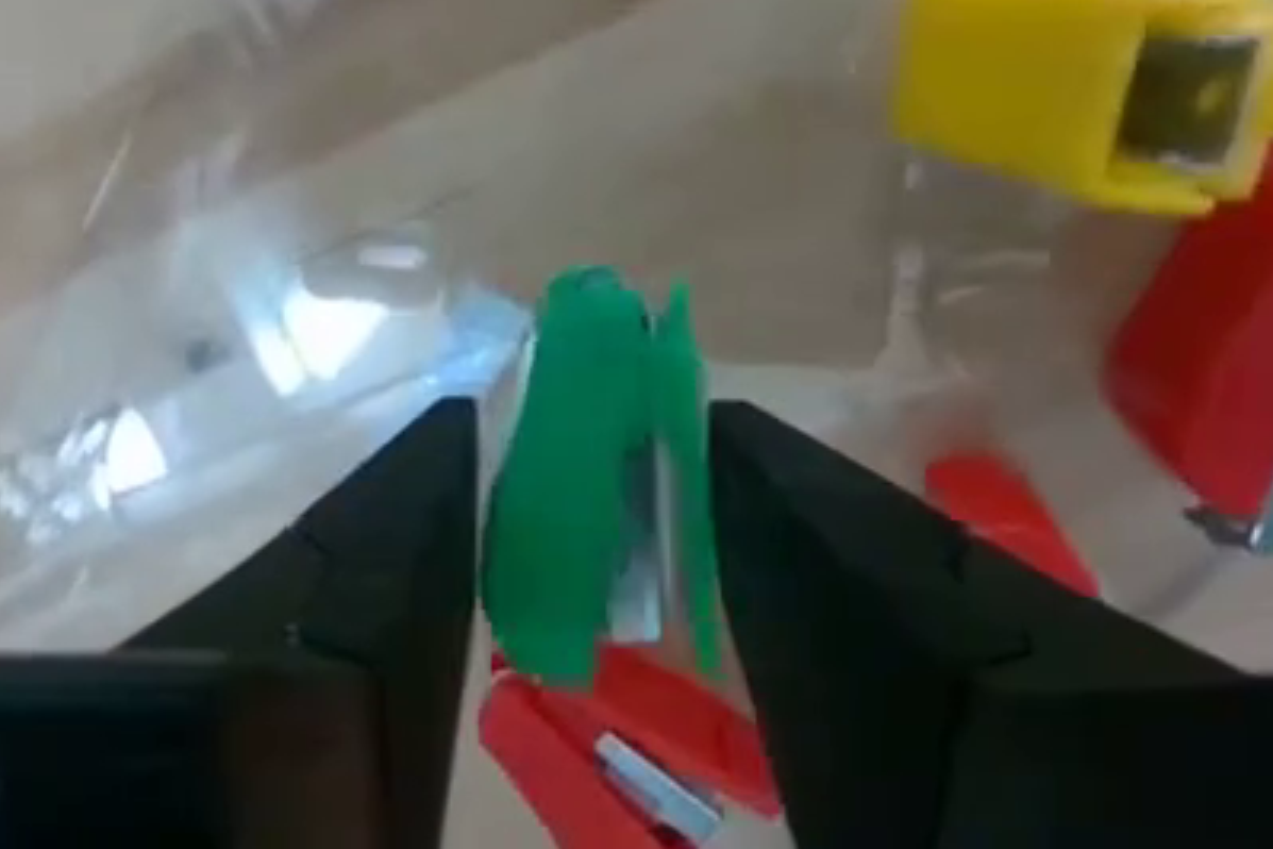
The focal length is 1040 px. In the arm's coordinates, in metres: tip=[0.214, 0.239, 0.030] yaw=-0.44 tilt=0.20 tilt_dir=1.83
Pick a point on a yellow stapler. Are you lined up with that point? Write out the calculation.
Yellow stapler: at (1099, 90)
Where the gripper would land: (594, 467)
Error right in the image ≈ 0.041 m
Error up in the image ≈ 0.040 m
Image right, in the arm's axes = (cos(yaw), sin(yaw)) = (cos(-0.44), sin(-0.44)) = (0.905, -0.426)
Image up, in the arm's axes = (-sin(yaw), cos(yaw)) = (0.426, 0.905)
Move = error right · image right + error up · image up = 0.041 · (0.905, -0.426) + 0.040 · (0.426, 0.905) = (0.054, 0.019) m
New position = tip + move = (0.214, 0.239) + (0.054, 0.019) = (0.268, 0.258) m
Distance to move = √(0.054² + 0.019²) = 0.057 m
Lined up (within 0.02 m)? 0.057 ≥ 0.02, so no
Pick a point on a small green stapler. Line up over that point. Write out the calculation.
Small green stapler: at (588, 470)
Where the gripper would land: (594, 467)
Error right in the image ≈ -0.001 m
Error up in the image ≈ 0.004 m
Image right, in the arm's axes = (cos(yaw), sin(yaw)) = (cos(-0.44), sin(-0.44)) = (0.905, -0.426)
Image up, in the arm's axes = (-sin(yaw), cos(yaw)) = (0.426, 0.905)
Move = error right · image right + error up · image up = -0.001 · (0.905, -0.426) + 0.004 · (0.426, 0.905) = (0.001, 0.004) m
New position = tip + move = (0.214, 0.239) + (0.001, 0.004) = (0.215, 0.243) m
Distance to move = √(0.001² + 0.004²) = 0.004 m
Lined up before the move (within 0.02 m)? 0.004 < 0.02, so yes
